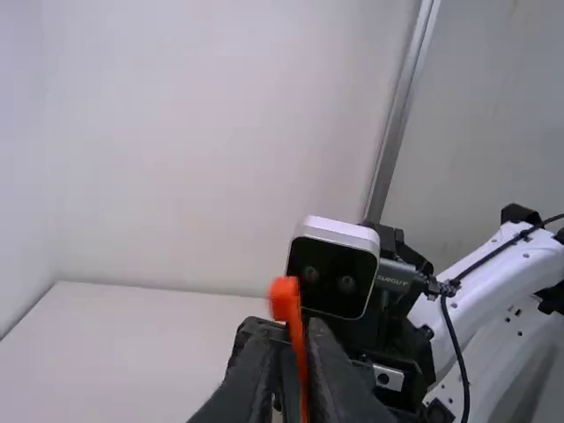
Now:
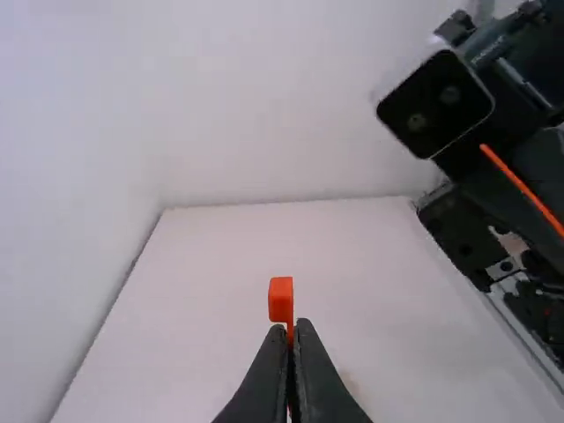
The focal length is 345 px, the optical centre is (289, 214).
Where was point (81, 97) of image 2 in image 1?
out of view
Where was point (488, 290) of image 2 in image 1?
moved
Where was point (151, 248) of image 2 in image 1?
[19, 329]
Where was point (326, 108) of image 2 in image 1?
[244, 210]
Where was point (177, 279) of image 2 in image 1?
[33, 376]
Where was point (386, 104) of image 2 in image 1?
moved
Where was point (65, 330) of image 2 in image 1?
out of view
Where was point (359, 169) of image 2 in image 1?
[268, 271]
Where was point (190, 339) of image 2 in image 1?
out of view
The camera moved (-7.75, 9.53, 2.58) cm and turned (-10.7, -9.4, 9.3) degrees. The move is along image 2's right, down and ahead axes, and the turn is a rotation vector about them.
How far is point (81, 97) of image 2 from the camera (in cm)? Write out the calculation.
Same point in image 1: out of view, so can't triangulate
Depth ≈ 61.8 cm
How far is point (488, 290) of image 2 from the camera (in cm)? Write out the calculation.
Same point in image 1: it moved, so can't triangulate
Depth ≈ 19.1 cm
